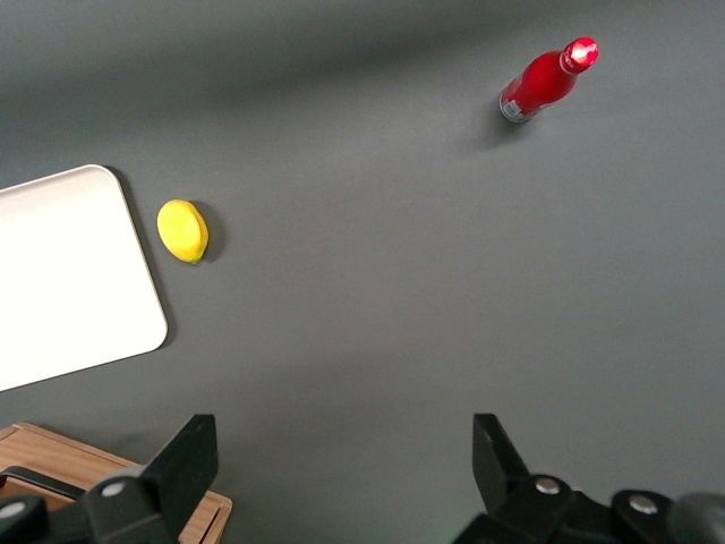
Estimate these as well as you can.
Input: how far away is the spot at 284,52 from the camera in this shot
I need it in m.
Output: Approximately 0.581 meters.
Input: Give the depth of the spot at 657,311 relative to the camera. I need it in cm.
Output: Approximately 62.7 centimeters.
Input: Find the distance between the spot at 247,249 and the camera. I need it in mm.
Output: Approximately 615 millimeters.
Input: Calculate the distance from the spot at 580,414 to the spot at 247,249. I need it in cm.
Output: Approximately 54.5 centimeters.
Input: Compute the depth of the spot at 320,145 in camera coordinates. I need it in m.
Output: Approximately 0.597 meters.
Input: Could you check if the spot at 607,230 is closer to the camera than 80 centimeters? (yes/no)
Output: Yes.
